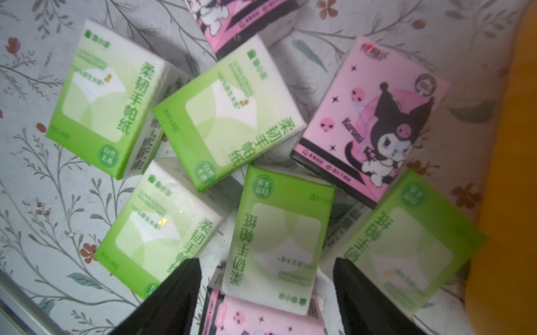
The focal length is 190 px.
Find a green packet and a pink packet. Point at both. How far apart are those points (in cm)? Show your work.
Green packet: at (279, 231), depth ≈ 10.6 cm
Pink packet: at (255, 322), depth ≈ 11.1 cm
Gap across the image ≈ 5.4 cm
Depth gap = 11.1 - 10.6 = 0.5 cm
Distance = √(gap across the image² + depth gap²) = √(5.4² + 0.5²) = 5.4 cm
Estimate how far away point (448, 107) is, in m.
0.12
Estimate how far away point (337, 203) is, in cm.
13.0
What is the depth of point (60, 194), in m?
0.15
